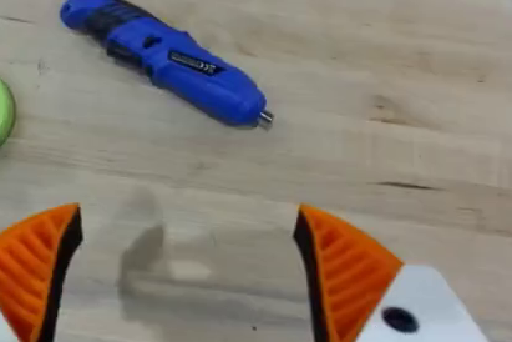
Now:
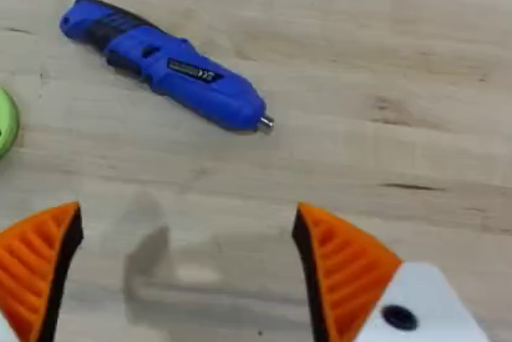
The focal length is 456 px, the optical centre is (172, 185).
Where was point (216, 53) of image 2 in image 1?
[216, 46]
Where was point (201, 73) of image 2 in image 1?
[202, 65]
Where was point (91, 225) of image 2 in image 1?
[89, 219]
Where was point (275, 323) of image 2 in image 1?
[270, 319]
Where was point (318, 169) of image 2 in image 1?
[315, 166]
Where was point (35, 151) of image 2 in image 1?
[32, 142]
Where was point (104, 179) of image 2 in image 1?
[101, 171]
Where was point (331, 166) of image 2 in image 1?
[329, 164]
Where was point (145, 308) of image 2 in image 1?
[139, 302]
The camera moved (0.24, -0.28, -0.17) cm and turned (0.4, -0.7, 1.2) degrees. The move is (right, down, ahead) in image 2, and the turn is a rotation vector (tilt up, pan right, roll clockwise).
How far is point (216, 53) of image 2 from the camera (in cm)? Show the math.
Same point in image 1: (216, 46)
Lens distortion: small
Without the rotation = (216, 46) rotated by (-0.4, 0.7, -1.2) degrees = (219, 48)
Disparity in y = 48 - 53 = -5 px, too small to triangulate
Depth ≈ 44.7 cm
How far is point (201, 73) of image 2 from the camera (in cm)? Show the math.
Same point in image 1: (202, 65)
Lens distortion: small
Without the rotation = (202, 65) rotated by (-0.4, 0.7, -1.2) degrees = (205, 68)
Disparity in y = 68 - 73 = -5 px, too small to triangulate
Depth ≈ 39.7 cm
